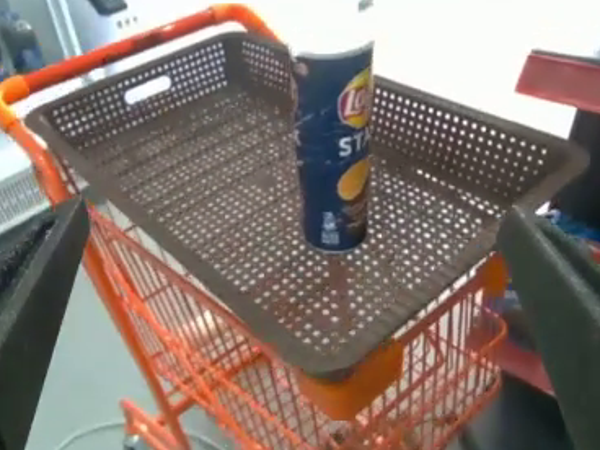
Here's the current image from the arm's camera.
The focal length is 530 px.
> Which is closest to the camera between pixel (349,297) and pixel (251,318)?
Pixel (251,318) is closest.
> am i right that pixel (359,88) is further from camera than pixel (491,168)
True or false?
False.
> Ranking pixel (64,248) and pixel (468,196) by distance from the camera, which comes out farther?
Pixel (468,196).
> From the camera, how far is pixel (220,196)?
63.2 centimeters or so.
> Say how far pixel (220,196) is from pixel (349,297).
approx 21.3 centimeters
